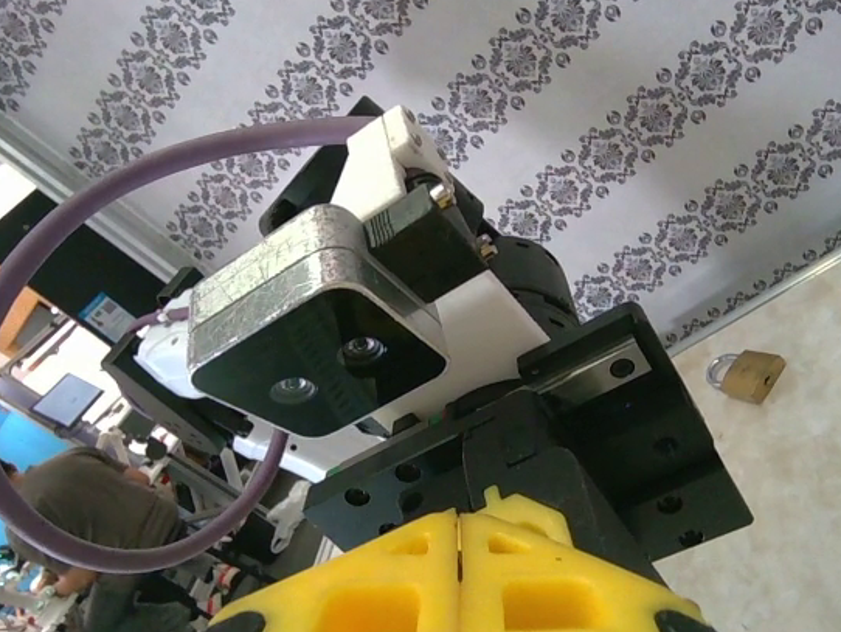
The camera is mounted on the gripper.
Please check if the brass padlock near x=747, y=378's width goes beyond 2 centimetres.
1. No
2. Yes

2.

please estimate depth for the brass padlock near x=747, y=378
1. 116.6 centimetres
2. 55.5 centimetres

2.

